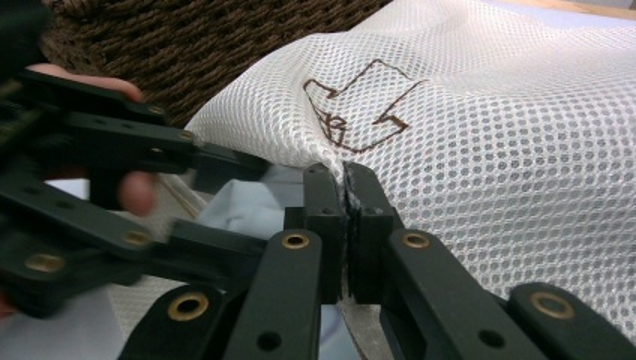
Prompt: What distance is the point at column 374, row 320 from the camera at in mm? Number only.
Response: 93

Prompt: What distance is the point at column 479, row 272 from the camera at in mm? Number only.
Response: 110

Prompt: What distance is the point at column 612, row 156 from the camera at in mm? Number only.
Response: 100

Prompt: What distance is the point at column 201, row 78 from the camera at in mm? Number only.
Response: 237

